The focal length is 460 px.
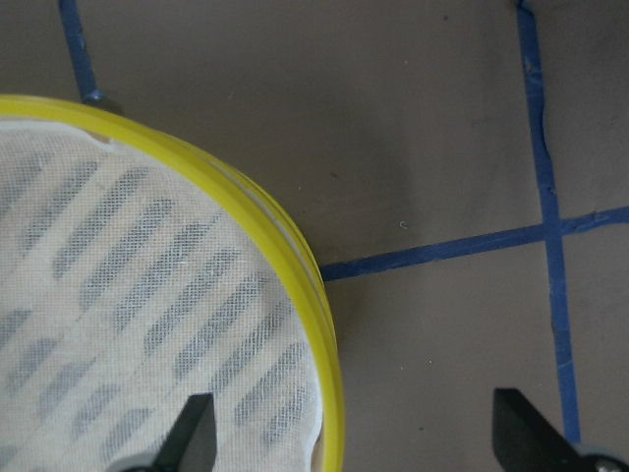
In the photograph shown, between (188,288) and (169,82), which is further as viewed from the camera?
(169,82)

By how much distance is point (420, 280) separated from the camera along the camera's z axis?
0.269m

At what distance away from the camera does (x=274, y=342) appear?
18.2cm

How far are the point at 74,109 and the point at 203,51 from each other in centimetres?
12.5

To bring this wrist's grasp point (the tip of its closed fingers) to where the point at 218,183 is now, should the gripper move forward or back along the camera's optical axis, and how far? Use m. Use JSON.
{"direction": "back", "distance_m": 0.018}

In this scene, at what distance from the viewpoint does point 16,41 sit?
0.247 metres

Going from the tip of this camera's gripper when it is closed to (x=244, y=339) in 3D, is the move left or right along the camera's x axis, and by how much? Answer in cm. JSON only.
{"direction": "left", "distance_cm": 4.1}

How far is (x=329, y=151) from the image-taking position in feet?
0.843

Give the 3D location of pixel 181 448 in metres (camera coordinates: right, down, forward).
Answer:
(-0.034, 0.053, 0.113)

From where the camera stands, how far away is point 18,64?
0.818 ft

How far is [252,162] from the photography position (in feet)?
0.846

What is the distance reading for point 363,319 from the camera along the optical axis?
273 millimetres

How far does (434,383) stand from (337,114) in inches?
6.71

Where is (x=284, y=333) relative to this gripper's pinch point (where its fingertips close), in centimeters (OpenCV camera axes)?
(-2.4, -1.9, 2.0)

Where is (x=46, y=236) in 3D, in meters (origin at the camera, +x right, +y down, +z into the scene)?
(-0.106, 0.000, 0.178)

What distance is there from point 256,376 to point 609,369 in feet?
0.741

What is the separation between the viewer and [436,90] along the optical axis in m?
0.252

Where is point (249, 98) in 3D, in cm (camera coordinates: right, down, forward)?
(-3.7, -7.6, 25.2)

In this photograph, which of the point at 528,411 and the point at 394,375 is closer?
the point at 528,411

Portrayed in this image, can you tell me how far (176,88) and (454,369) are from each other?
23.0 centimetres

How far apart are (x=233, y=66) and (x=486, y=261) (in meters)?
0.181

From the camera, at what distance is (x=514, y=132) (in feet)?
0.838

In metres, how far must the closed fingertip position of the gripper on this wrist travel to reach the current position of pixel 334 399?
0.014

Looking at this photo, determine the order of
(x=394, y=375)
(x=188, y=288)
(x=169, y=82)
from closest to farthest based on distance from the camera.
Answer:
(x=188, y=288) → (x=169, y=82) → (x=394, y=375)

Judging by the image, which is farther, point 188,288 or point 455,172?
point 455,172

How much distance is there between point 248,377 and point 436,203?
0.145 m

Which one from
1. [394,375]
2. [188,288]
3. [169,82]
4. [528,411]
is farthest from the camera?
[394,375]
